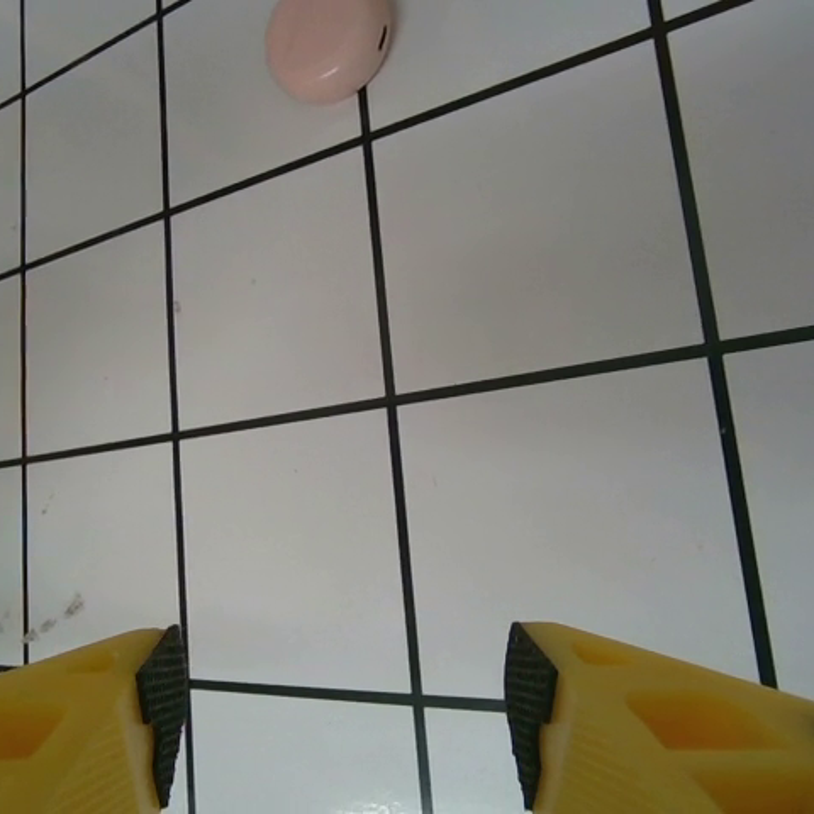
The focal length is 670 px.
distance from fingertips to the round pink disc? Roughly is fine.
223 mm from the fingertips.
